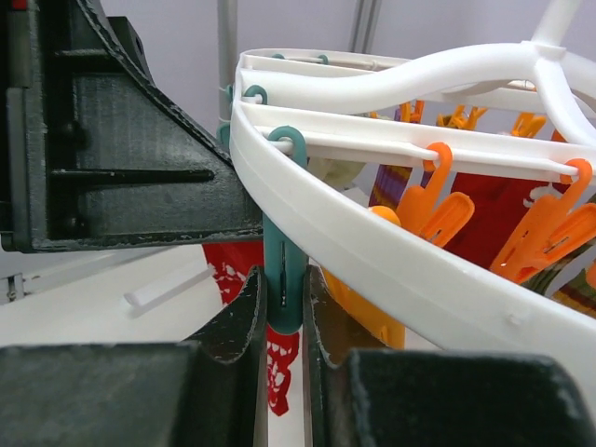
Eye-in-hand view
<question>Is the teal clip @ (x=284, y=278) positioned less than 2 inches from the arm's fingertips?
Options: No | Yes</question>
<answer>Yes</answer>
